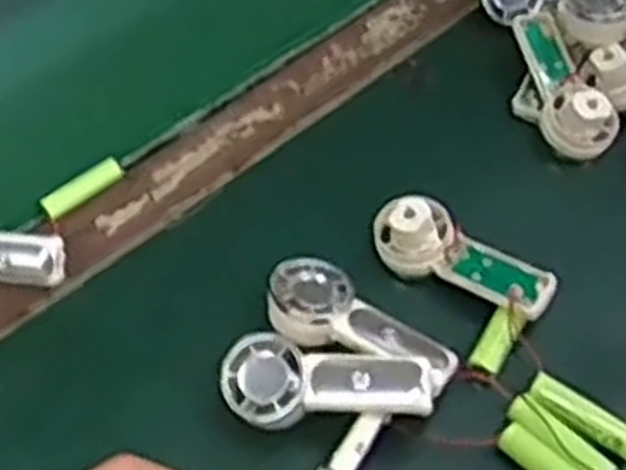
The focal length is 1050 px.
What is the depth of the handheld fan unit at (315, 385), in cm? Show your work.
Edge pixels: (219, 380), (433, 380)
Actual size ≈ 9.6 cm
Size in pixels = 433 - 219 = 214 px
Distance from the camera = focal length * actual size / size in pixels = 1050 * 9.6 / 214 = 47.1 cm
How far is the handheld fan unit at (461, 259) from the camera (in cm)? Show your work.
Edge pixels: (377, 212), (541, 316)
Actual size ≈ 9.7 cm
Size in pixels = sqrt((541 - 377)^2 + (316 - 212)^2) = 194 px
Distance from the camera = focal length * actual size / size in pixels = 1050 * 9.7 / 194 = 52.5 cm
